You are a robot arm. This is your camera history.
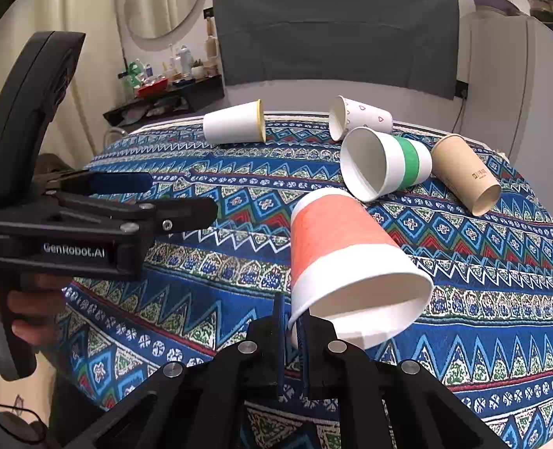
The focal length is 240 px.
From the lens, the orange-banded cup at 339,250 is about 4.0 inches away.
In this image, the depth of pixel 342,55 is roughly 33.7 inches.
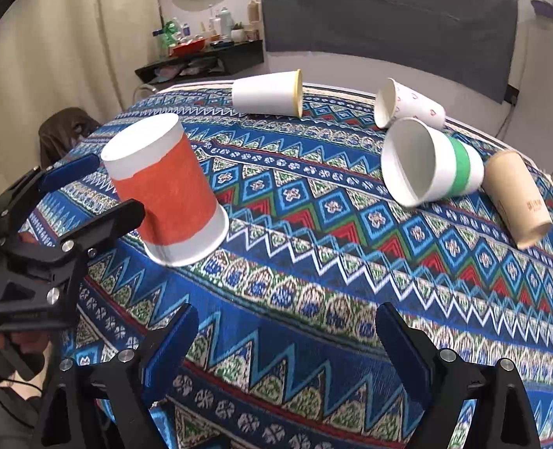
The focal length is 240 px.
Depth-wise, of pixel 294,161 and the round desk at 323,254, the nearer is the round desk at 323,254.
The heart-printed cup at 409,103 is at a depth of 9.6 inches.
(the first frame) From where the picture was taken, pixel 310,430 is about 3.6 inches away.
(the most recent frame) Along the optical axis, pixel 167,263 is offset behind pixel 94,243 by 2.8 inches.
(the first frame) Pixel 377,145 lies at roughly 9.0 inches from the camera.
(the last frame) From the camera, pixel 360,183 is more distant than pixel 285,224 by 1.1 inches.
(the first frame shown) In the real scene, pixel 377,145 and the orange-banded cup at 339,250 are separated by 7.0 inches, point to point.
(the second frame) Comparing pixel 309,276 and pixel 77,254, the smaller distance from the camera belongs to pixel 77,254.
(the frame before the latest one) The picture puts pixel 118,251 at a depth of 2.6 inches.
